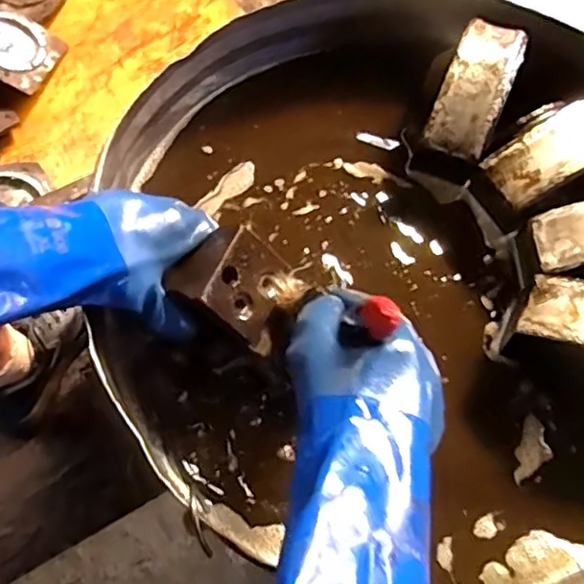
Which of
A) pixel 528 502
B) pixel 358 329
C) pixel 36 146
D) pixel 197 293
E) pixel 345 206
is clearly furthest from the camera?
pixel 36 146

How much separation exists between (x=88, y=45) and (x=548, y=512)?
1078 millimetres

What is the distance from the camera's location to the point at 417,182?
0.661m

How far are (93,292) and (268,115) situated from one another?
1.058 feet

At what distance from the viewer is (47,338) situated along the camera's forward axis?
78.9 centimetres

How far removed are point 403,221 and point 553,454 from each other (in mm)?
257

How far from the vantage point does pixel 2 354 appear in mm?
706

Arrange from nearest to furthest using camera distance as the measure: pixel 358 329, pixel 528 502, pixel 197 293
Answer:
1. pixel 358 329
2. pixel 197 293
3. pixel 528 502

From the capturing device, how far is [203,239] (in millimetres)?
514

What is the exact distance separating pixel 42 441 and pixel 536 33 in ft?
2.562

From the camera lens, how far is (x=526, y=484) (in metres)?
0.550

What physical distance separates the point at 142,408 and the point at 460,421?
28.4cm

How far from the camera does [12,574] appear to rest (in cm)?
77.6

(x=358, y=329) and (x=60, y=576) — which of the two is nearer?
(x=358, y=329)

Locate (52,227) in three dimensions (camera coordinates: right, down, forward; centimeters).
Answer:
(-16.9, -4.5, 42.6)

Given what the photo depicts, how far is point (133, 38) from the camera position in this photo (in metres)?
1.186

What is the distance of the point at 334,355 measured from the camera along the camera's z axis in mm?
378

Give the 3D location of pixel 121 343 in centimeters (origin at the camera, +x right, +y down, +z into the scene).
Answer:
(-16.0, 4.8, 57.4)

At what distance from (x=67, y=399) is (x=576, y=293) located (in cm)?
66.3

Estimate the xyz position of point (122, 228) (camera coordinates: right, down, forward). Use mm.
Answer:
(-131, -49, 469)

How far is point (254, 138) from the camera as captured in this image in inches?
26.33

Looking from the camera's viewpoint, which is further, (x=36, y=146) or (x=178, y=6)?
(x=178, y=6)

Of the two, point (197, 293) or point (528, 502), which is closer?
point (197, 293)
